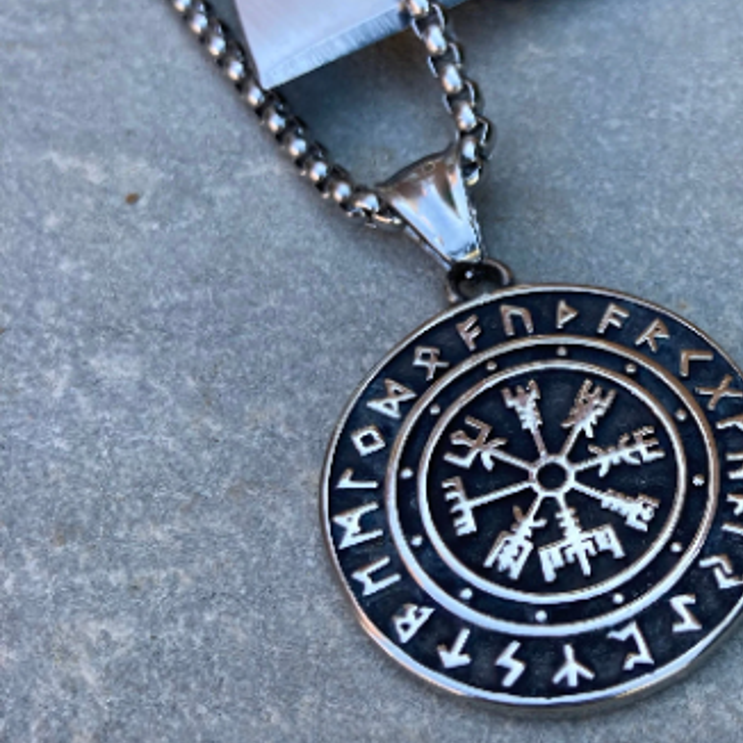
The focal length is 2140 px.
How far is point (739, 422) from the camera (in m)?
0.173
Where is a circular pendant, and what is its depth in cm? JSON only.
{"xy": [554, 497], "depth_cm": 17.0}
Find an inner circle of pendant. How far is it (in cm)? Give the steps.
Location: (552, 482)
Opposite edges: (420, 509), (684, 454)
Apparent size = sqrt((684 - 420)^2 + (509 - 454)^2) = 270 px
Physical size ≈ 2.2 cm
Depth = focal length * physical size / apparent size = 2140 * 2.2 / 270 = 17.4 cm
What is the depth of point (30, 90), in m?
0.206
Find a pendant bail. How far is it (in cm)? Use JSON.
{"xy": [436, 208], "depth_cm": 18.8}
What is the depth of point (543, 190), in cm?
19.5
